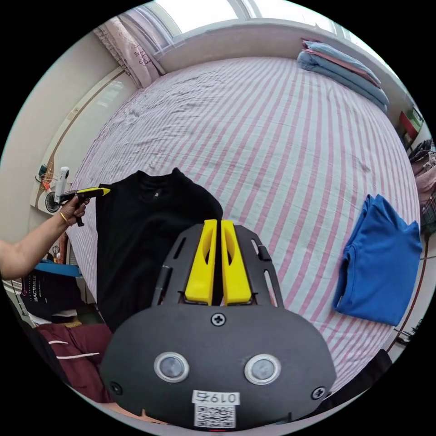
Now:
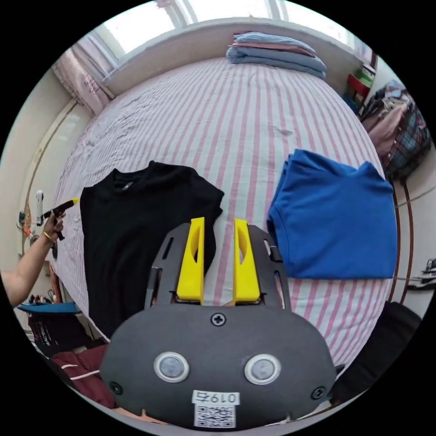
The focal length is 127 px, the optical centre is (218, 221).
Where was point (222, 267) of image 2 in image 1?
[291, 294]
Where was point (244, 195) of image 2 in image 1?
[328, 224]
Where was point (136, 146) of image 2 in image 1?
[200, 126]
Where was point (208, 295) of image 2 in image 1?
hidden
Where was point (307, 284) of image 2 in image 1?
[348, 320]
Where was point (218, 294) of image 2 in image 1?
hidden
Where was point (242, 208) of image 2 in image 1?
[324, 238]
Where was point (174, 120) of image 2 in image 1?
[250, 110]
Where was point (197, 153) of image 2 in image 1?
[284, 159]
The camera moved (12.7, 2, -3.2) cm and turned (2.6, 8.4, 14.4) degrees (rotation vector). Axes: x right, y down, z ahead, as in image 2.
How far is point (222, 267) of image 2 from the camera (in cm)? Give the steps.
Same point in image 1: (291, 294)
Lens distortion: too large to triangulate
Estimated depth ≈ 23.5 cm
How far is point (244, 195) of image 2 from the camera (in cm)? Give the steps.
Same point in image 1: (328, 224)
Lens distortion: too large to triangulate
Estimated depth ≈ 25.5 cm
